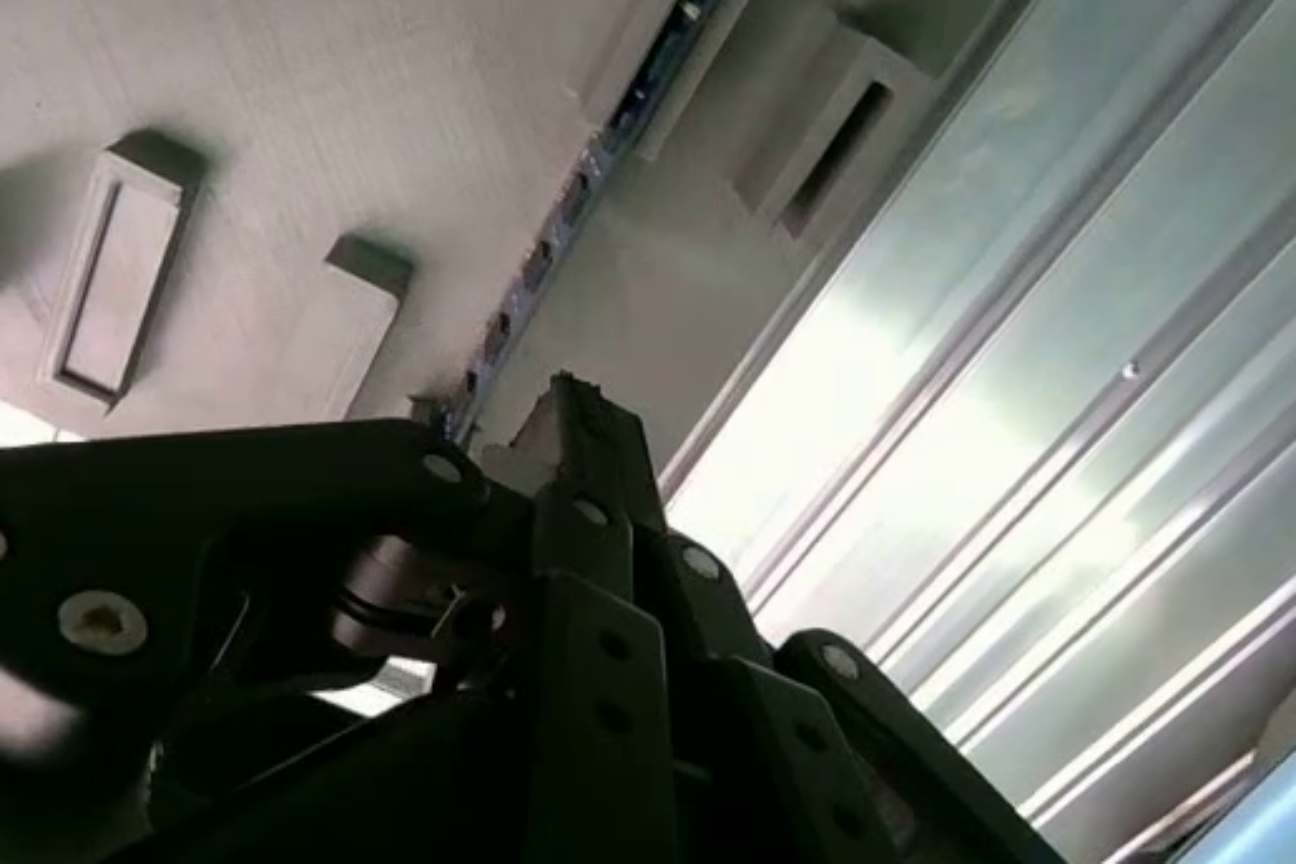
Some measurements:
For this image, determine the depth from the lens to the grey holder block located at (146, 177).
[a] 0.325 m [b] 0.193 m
b
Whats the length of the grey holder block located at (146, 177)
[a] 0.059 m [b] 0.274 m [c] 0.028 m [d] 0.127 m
a
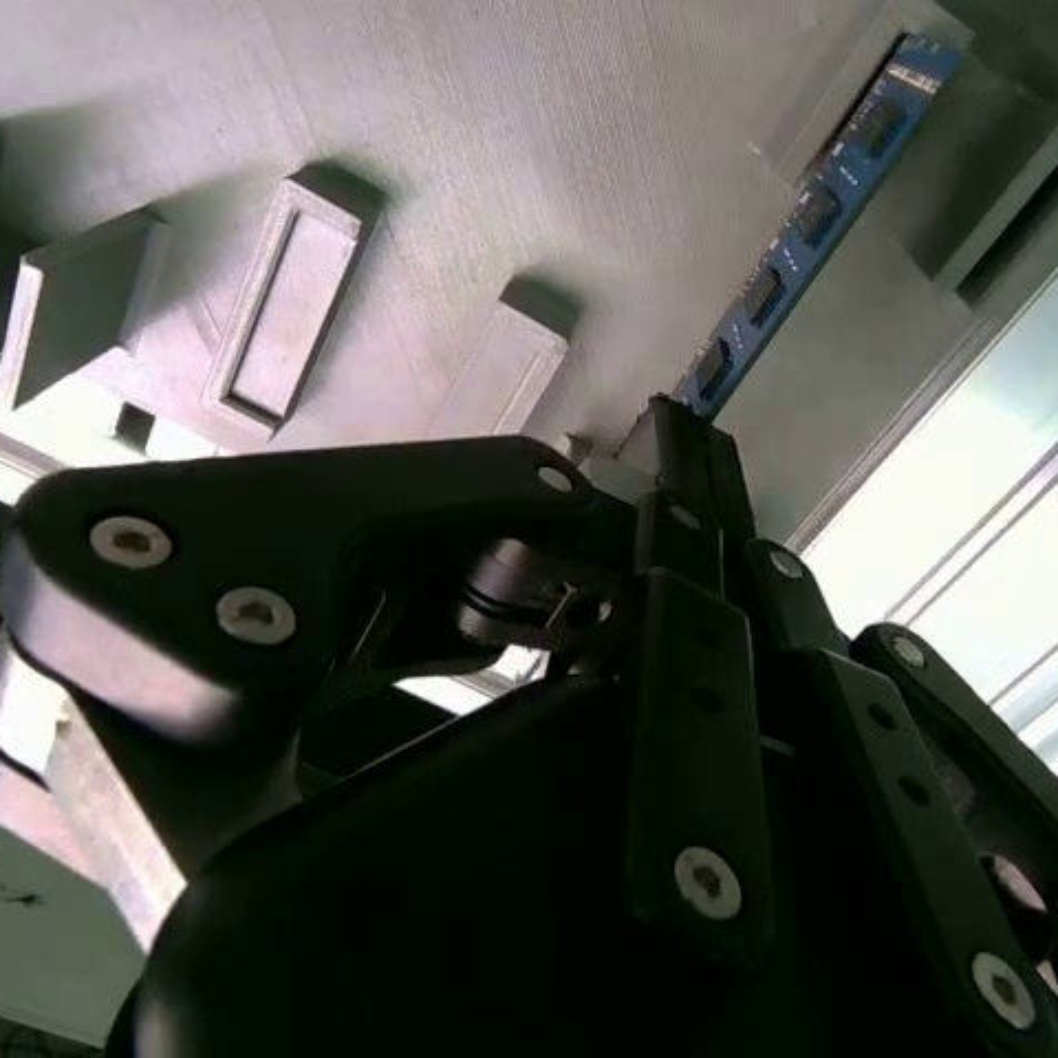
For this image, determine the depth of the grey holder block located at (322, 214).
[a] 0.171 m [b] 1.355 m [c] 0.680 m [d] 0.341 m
a
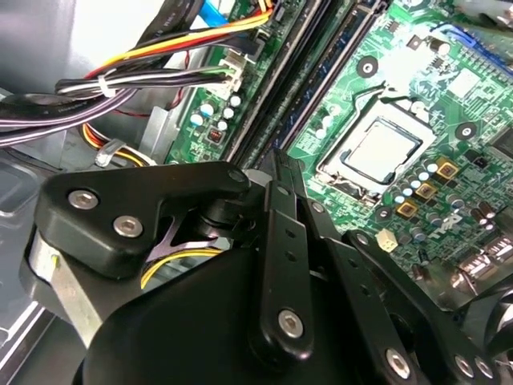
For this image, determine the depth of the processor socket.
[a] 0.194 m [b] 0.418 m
a
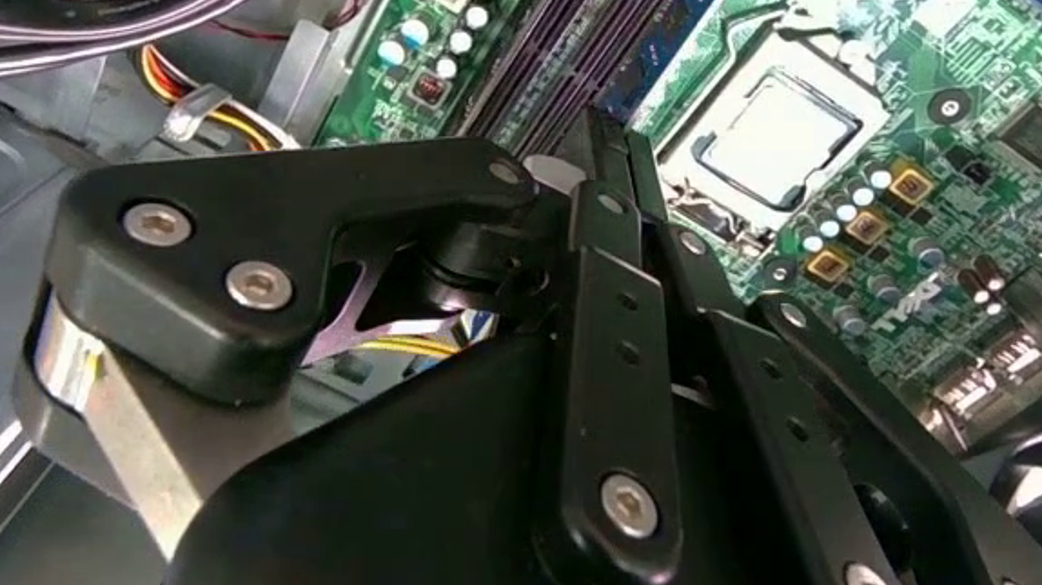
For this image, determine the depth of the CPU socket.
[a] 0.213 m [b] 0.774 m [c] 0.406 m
a
